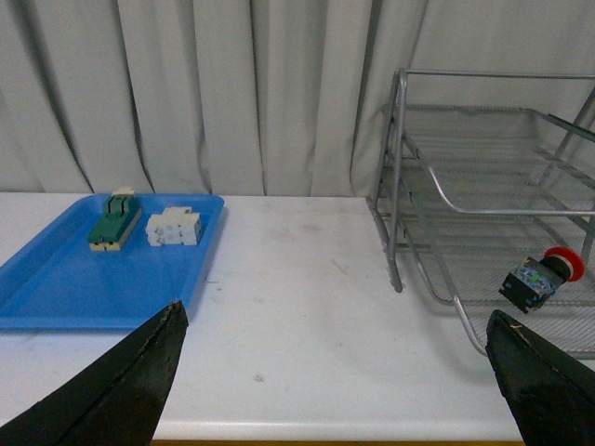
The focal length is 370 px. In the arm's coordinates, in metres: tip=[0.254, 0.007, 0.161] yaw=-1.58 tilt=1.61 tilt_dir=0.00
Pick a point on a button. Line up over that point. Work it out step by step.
Button: at (542, 280)
Where the gripper would land: below the image
Offset right in the image ≈ 0.225 m
Offset up in the image ≈ 0.205 m
Image right, in the arm's axes = (cos(yaw), sin(yaw)) = (cos(-1.58), sin(-1.58)) = (-0.009, -1.000)
Image up, in the arm's axes = (-sin(yaw), cos(yaw)) = (1.000, -0.009)
Move = offset right * image right + offset up * image up = 0.225 * (-0.009, -1.000) + 0.205 * (1.000, -0.009) = (0.203, -0.227) m
Goal = tip + move = (0.254, 0.007) + (0.203, -0.227) = (0.457, -0.220) m
Length of the move = sqrt(0.203^2 + (-0.227)^2) = 0.305 m
Lined up before moving (within 0.02 m)? 0.305 >= 0.02, so no
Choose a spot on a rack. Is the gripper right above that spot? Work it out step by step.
Rack: at (400, 185)
Where the gripper would land: below the image
Offset right in the image ≈ 0.134 m
Offset up in the image ≈ 0.397 m
Image right, in the arm's axes = (cos(yaw), sin(yaw)) = (cos(-1.58), sin(-1.58)) = (-0.009, -1.000)
Image up, in the arm's axes = (-sin(yaw), cos(yaw)) = (1.000, -0.009)
Move = offset right * image right + offset up * image up = 0.134 * (-0.009, -1.000) + 0.397 * (1.000, -0.009) = (0.396, -0.138) m
Goal = tip + move = (0.254, 0.007) + (0.396, -0.138) = (0.650, -0.131) m
Length of the move = sqrt(0.396^2 + (-0.138)^2) = 0.419 m
Lined up (within 0.02 m)? 0.419 >= 0.02, so no
